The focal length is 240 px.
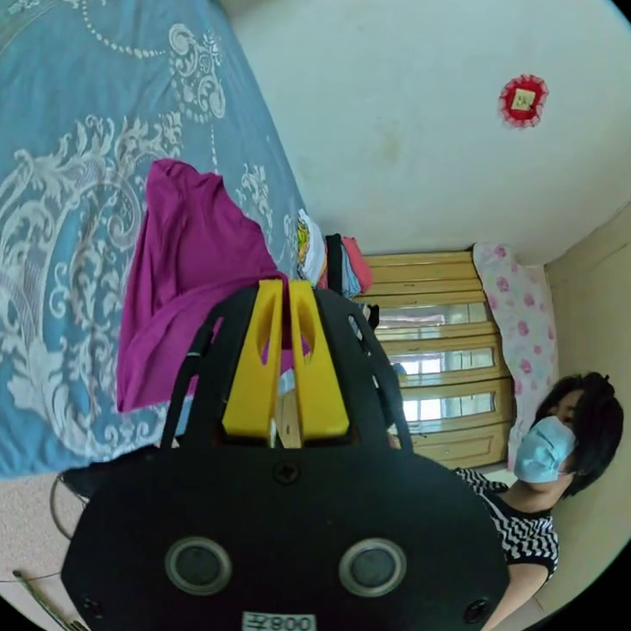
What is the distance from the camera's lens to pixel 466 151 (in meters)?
0.962

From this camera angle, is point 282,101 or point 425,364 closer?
point 282,101

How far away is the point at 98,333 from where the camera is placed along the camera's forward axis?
21.4 centimetres

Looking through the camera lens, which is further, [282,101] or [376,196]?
[376,196]

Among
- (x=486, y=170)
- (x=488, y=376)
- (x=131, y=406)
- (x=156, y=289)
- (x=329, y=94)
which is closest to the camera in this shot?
(x=131, y=406)

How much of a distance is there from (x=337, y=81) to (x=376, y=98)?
0.595 ft

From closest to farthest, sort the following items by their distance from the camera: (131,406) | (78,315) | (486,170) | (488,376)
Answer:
(78,315) < (131,406) < (486,170) < (488,376)

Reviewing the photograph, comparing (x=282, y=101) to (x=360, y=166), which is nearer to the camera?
(x=282, y=101)

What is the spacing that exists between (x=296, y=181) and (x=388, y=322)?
1.437m

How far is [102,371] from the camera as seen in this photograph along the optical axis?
21.5 cm

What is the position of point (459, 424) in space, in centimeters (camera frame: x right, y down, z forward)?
(129.8, 98.2, 186.3)

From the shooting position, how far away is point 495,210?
4.790ft

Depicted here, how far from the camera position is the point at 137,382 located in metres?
0.248

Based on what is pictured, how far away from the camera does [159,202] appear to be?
293 mm

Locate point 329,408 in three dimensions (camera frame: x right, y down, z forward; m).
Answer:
(0.005, 0.028, 0.071)

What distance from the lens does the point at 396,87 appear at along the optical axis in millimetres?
662

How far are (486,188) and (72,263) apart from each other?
190.3 centimetres

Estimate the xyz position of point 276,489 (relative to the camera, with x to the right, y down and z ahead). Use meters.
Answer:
(-0.008, 0.040, 0.047)

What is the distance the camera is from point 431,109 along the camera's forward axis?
75.0 cm

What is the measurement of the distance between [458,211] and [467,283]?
0.757m

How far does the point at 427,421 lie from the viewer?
192.7 cm

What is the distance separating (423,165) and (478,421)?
2.103 m

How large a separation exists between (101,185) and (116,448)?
34.2cm
